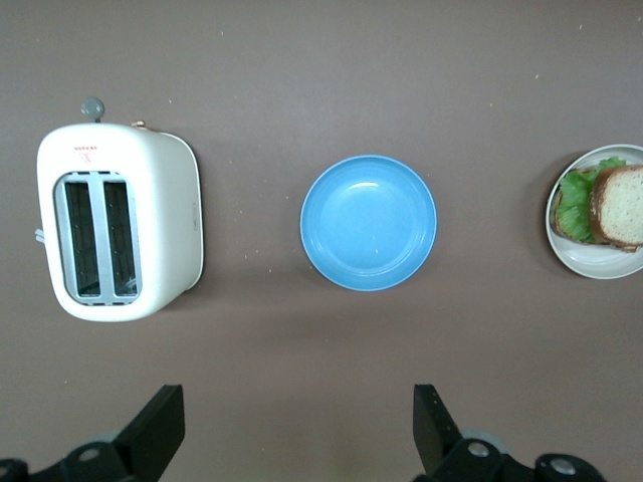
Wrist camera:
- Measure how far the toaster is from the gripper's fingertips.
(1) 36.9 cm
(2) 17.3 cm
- 1
